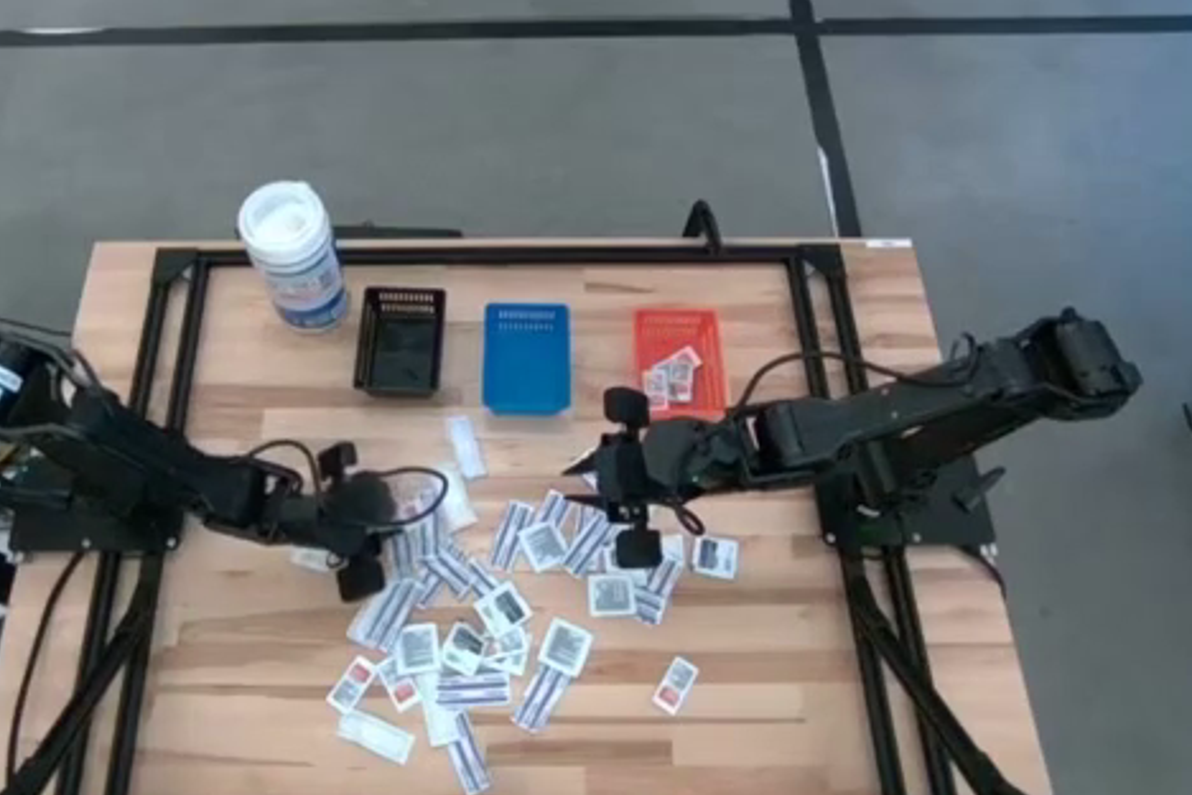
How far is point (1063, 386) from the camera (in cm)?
69.8
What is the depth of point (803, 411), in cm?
75.2
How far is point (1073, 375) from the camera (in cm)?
69.1
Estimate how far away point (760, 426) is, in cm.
77.2
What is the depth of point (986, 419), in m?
0.784
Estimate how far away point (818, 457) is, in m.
0.733
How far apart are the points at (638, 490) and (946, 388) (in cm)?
28.5
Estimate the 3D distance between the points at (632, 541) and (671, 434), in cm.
14.3
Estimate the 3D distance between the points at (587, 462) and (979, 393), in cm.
37.9
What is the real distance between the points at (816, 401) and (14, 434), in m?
0.715
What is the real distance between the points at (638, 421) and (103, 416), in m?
0.523
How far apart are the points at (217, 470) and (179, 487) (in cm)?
4.2
